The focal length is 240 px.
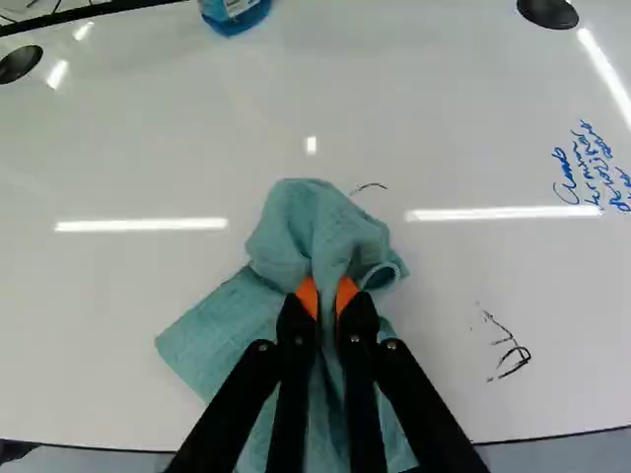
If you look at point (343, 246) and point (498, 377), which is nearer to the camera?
point (343, 246)

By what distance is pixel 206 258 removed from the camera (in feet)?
0.742

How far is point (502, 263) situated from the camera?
21.1cm

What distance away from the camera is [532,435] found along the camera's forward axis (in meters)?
0.169

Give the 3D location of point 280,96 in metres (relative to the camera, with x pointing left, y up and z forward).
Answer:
(0.055, 0.184, 0.289)

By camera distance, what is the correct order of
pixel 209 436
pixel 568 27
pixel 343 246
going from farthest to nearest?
1. pixel 568 27
2. pixel 343 246
3. pixel 209 436

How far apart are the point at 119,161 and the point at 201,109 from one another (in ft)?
0.368

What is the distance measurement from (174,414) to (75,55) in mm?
522

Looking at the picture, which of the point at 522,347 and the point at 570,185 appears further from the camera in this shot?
the point at 570,185

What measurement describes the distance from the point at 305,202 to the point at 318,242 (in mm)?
35

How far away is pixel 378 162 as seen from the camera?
253 mm

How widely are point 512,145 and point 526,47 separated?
0.569 feet

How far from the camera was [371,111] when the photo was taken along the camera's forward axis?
0.275 m

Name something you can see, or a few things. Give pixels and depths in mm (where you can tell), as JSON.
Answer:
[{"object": "black marker scrawl", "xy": [512, 352], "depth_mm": 188}, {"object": "green cloth towel", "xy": [314, 229]}, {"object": "glossy white table", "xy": [128, 325], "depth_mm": 209}]

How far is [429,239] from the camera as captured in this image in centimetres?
22.2

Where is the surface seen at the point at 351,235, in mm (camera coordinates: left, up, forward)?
(-17, 6, 149)

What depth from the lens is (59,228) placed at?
24.4 cm

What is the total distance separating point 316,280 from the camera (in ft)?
0.474
